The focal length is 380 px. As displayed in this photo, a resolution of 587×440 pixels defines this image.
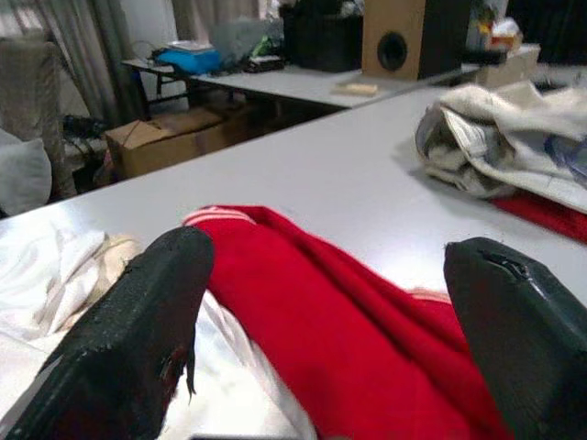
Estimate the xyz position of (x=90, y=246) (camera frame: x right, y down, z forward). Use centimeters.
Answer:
(-17.7, 2.0, 31.9)

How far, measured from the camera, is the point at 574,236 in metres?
0.386

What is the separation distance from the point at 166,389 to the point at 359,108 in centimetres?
84.9

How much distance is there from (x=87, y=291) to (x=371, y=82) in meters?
0.980

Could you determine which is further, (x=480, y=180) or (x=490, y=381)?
(x=480, y=180)

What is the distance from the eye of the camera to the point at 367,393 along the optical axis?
15.8 centimetres

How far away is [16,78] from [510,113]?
3.995ft

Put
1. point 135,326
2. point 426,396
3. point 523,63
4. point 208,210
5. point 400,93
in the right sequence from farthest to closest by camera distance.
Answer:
point 523,63, point 400,93, point 208,210, point 426,396, point 135,326

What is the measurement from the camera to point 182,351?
8.0cm

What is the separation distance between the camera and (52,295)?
0.252 meters

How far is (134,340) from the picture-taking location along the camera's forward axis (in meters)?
0.060

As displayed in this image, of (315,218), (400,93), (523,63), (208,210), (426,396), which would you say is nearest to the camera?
(426,396)

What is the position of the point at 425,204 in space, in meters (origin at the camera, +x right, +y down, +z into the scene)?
(0.162, -0.023, 0.468)

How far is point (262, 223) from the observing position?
0.245m

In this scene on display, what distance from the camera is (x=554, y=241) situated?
38.8 centimetres

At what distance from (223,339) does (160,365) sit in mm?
102

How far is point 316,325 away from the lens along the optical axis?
0.181 metres

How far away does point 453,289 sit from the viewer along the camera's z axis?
96mm

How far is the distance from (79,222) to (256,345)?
40.0 centimetres

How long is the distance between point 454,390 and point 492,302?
0.349 feet

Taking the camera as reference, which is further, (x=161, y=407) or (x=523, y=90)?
(x=523, y=90)

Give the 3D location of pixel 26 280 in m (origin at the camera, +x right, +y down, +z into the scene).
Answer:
(-0.201, 0.042, 0.276)
